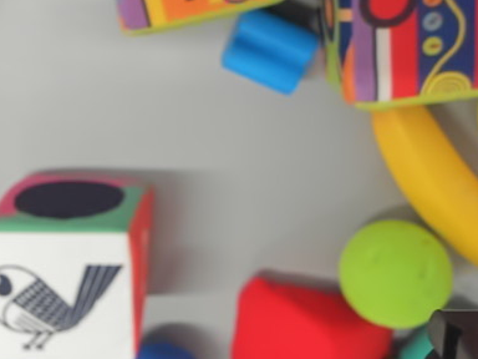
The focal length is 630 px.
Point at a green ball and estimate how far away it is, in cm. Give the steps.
Position in the image: (395, 267)
Edges: (396, 221), (396, 328)
Apparent size = 328 - 221 = 107 px
True size ≈ 5.9 cm
Depth = focal length · true size / apparent size = 630 · 5.9 / 107 = 34.7 cm
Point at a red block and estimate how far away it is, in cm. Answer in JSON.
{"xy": [306, 357], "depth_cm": 36.6}
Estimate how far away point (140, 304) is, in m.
0.341
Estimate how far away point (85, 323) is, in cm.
32.3
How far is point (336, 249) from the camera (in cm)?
39.4
